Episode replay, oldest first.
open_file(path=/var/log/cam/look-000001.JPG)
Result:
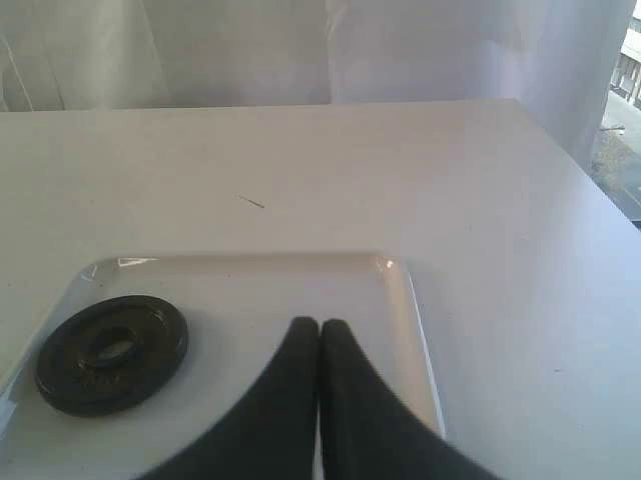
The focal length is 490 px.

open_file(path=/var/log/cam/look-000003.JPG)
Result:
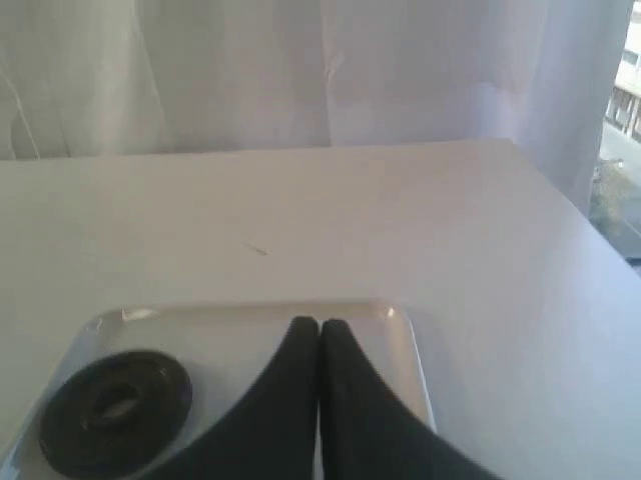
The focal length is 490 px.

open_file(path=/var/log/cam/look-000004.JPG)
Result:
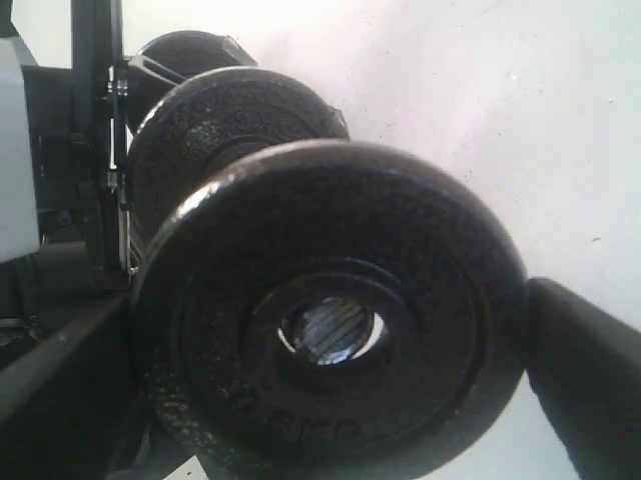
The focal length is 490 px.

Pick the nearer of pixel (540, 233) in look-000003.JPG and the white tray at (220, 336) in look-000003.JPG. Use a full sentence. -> In the comparison between pixel (540, 233) in look-000003.JPG and the white tray at (220, 336) in look-000003.JPG, the closer to the camera is the white tray at (220, 336) in look-000003.JPG.
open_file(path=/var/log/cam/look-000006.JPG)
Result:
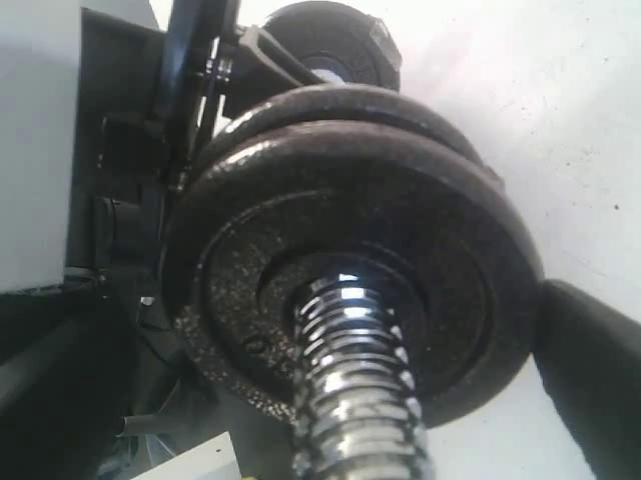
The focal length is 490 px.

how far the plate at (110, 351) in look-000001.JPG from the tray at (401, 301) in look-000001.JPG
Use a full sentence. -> As the crow flies, the plate at (110, 351) in look-000001.JPG to the tray at (401, 301) in look-000001.JPG is 19.9 centimetres.
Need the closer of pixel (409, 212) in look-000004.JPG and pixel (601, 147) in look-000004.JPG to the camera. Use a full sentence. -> Between pixel (409, 212) in look-000004.JPG and pixel (601, 147) in look-000004.JPG, the one that comes first in depth is pixel (409, 212) in look-000004.JPG.
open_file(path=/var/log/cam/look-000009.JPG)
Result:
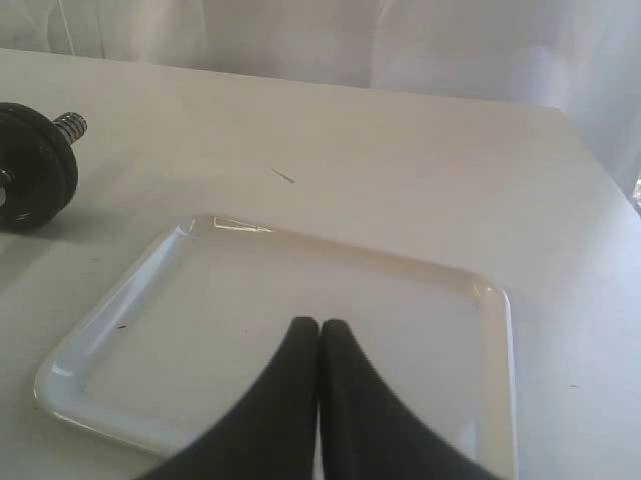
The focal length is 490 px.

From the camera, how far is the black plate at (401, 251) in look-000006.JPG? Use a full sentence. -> The scene depth at the black plate at (401, 251) in look-000006.JPG is 9.1 centimetres.
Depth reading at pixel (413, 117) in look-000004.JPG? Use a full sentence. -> The camera sees pixel (413, 117) in look-000004.JPG at a depth of 25.7 centimetres.
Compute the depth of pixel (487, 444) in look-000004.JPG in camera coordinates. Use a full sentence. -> Pixel (487, 444) in look-000004.JPG has a depth from the camera of 22.1 centimetres.
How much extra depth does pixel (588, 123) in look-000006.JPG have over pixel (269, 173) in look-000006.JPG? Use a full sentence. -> Along the optical axis, pixel (588, 123) in look-000006.JPG is offset behind pixel (269, 173) in look-000006.JPG by 12.2 centimetres.
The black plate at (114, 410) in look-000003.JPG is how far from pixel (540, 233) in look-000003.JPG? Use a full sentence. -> distance from pixel (540, 233) in look-000003.JPG to the black plate at (114, 410) in look-000003.JPG is roughly 40.2 centimetres
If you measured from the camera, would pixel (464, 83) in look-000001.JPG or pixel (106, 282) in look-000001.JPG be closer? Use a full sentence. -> Between pixel (106, 282) in look-000001.JPG and pixel (464, 83) in look-000001.JPG, the nearer to the camera turns out to be pixel (106, 282) in look-000001.JPG.
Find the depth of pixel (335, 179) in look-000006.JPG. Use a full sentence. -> Pixel (335, 179) in look-000006.JPG lies at roughly 8.6 centimetres from the camera.
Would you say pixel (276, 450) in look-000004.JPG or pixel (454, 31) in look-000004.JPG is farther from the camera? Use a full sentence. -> Between pixel (454, 31) in look-000004.JPG and pixel (276, 450) in look-000004.JPG, the one that lies farther from the camera is pixel (454, 31) in look-000004.JPG.
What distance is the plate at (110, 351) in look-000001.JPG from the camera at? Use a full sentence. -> The plate at (110, 351) in look-000001.JPG is at a depth of 32.5 centimetres.
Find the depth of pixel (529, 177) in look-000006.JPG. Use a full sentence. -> Pixel (529, 177) in look-000006.JPG is at a depth of 22.5 centimetres.
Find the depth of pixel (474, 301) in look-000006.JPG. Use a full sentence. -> The range from the camera to pixel (474, 301) in look-000006.JPG is 9.6 centimetres.
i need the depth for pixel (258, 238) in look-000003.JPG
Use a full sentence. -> Relative to the camera, pixel (258, 238) in look-000003.JPG sits at a depth of 52.1 centimetres.
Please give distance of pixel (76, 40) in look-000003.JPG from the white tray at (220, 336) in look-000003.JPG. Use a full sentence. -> The segment joining pixel (76, 40) in look-000003.JPG and the white tray at (220, 336) in look-000003.JPG has a length of 48.7 centimetres.
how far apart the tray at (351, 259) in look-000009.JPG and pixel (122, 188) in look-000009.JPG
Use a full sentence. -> The 3D distance between the tray at (351, 259) in look-000009.JPG and pixel (122, 188) in look-000009.JPG comes to 21.9 centimetres.
